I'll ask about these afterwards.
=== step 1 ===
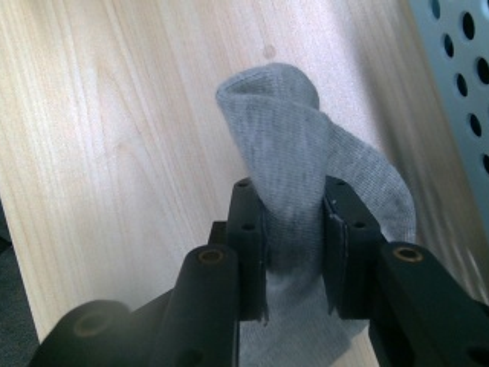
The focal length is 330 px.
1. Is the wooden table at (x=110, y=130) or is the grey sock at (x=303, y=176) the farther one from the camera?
The wooden table is deeper.
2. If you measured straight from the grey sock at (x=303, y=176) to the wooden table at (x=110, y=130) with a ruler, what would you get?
My estimate is 4.3 in.
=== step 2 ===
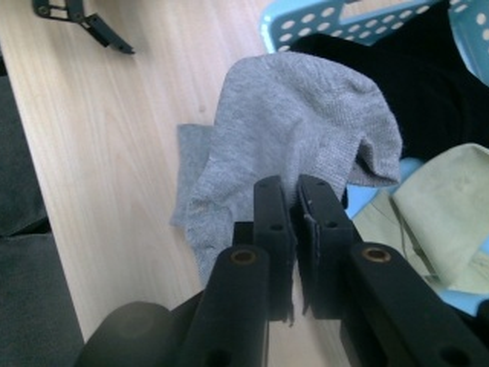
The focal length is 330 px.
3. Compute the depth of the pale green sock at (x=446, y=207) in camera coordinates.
That's 10.6 in.
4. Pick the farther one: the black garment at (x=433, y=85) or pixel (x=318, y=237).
The black garment at (x=433, y=85) is deeper.
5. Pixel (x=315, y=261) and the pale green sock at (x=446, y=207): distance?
About 9.6 in, straight-line.
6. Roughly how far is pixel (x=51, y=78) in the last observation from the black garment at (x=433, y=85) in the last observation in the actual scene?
Estimated: 13.0 in.
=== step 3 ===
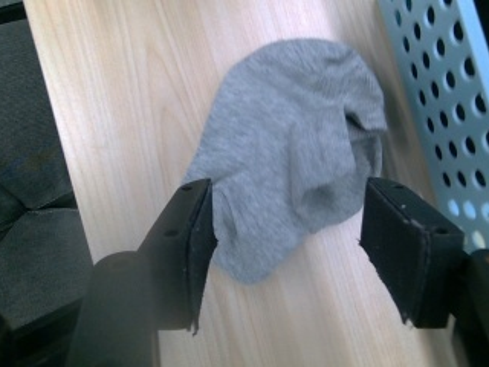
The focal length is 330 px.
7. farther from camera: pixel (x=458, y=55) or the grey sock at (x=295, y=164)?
The grey sock at (x=295, y=164) sits farther back.
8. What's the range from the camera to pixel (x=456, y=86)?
About 5.4 in from the camera.
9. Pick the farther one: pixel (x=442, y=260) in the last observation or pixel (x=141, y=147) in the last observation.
Pixel (x=141, y=147) in the last observation is the more distant one.
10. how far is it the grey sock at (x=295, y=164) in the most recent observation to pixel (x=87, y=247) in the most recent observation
About 9.3 in apart.
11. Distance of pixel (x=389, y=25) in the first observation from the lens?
About 5.5 in.
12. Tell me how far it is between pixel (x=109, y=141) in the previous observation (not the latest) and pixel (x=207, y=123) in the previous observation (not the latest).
Somewhere around 3.4 in.
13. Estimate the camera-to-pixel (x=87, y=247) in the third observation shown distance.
Around 12.9 in.
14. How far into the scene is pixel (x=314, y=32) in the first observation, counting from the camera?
5.7 in, roughly.
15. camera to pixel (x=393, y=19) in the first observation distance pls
I'd estimate 5.5 in.
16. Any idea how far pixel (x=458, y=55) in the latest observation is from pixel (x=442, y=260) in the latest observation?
Close to 4.0 in.
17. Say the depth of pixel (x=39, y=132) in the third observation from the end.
It's 6.7 in away.
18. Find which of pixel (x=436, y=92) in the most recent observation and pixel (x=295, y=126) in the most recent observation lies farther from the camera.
I'd go with pixel (x=295, y=126) in the most recent observation.
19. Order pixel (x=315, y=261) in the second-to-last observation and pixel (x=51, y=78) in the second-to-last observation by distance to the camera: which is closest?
Pixel (x=315, y=261) in the second-to-last observation is closest.
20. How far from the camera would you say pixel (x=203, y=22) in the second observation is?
Maybe 11.8 in.
